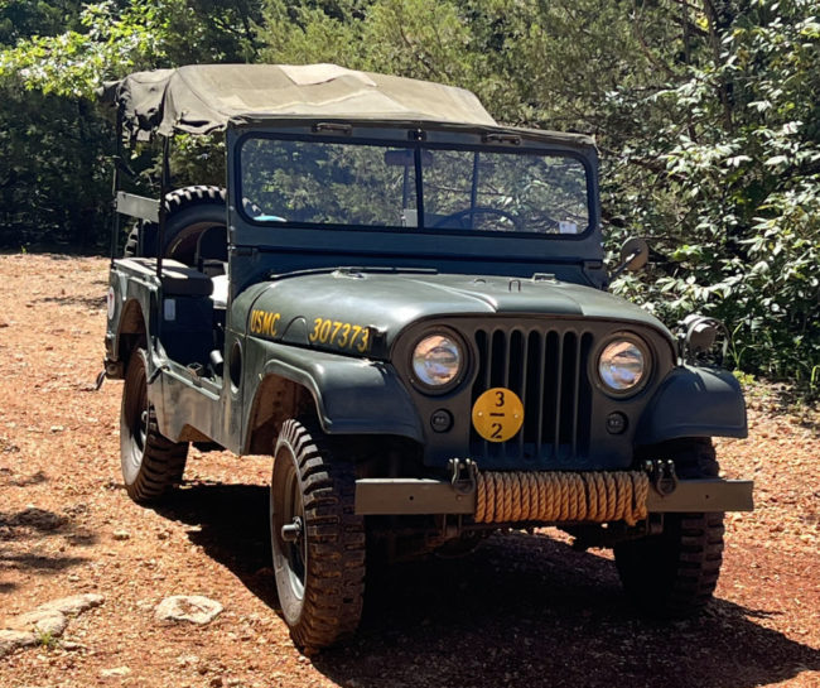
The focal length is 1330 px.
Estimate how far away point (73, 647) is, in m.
4.453
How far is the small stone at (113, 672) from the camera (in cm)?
425.0
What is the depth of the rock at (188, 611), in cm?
486.3
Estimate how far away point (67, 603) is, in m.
4.875
